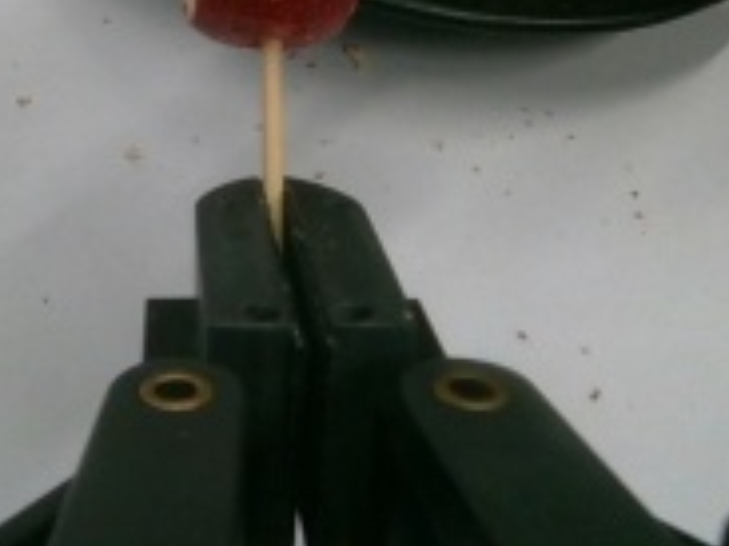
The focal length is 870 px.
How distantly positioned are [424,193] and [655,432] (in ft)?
0.189

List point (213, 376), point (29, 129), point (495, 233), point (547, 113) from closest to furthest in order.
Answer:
1. point (213, 376)
2. point (29, 129)
3. point (495, 233)
4. point (547, 113)

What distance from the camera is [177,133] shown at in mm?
163

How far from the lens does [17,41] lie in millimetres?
161

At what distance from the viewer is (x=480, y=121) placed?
0.189 metres

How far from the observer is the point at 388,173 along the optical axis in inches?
6.86

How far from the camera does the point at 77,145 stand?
0.154 meters

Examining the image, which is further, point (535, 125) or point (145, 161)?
point (535, 125)

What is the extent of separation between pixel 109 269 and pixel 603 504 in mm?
104

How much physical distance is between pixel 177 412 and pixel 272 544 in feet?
0.060

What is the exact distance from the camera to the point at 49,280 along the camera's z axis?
139 millimetres

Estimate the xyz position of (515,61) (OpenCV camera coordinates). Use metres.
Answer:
(0.033, -0.048, 0.202)

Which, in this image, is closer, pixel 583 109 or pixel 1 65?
pixel 1 65

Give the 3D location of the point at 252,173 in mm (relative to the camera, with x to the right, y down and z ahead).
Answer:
(-22, -19, 166)

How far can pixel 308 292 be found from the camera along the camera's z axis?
0.081 m

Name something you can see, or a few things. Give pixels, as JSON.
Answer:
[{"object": "thin wooden skewer", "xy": [268, 117]}]

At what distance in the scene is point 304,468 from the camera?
0.259 ft
